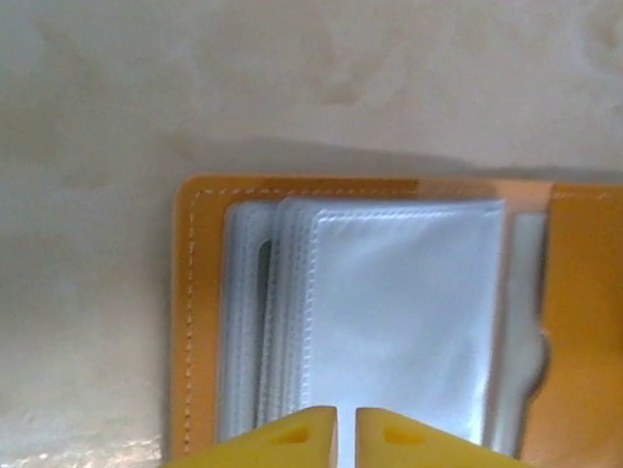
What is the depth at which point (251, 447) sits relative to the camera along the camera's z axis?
0.248 feet

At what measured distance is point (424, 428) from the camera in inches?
3.17

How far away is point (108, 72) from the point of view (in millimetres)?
110

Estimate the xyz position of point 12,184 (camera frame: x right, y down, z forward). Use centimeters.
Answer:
(-5.5, -0.9, 10.7)

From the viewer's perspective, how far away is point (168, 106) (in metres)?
0.115

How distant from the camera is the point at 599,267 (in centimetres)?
17.1

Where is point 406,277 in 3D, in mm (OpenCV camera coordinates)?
(22, 10, 130)

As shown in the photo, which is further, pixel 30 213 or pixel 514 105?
pixel 514 105

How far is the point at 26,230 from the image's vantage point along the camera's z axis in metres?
0.110

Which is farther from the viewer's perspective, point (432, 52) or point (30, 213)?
point (432, 52)

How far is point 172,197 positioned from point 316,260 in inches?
1.28

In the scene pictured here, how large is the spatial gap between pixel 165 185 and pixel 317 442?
0.210 ft

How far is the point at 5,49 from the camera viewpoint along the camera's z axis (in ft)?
0.336

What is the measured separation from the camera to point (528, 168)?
154 mm

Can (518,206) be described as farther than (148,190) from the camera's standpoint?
Yes

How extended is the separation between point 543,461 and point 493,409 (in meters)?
0.031

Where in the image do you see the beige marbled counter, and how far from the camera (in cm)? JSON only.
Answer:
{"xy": [325, 9], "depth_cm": 12.3}
